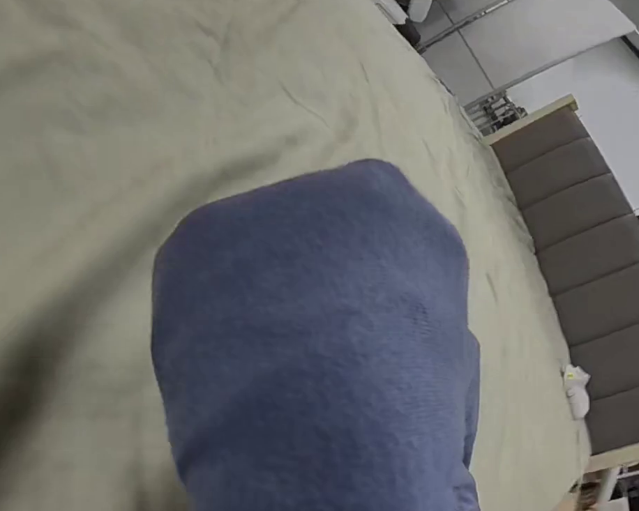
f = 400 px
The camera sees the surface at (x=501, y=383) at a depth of 0.397 meters.
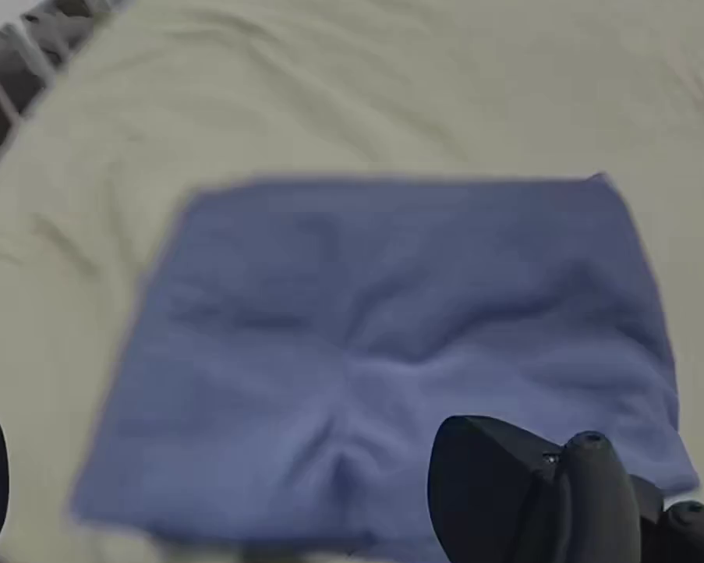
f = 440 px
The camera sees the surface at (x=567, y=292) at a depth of 0.196 meters.
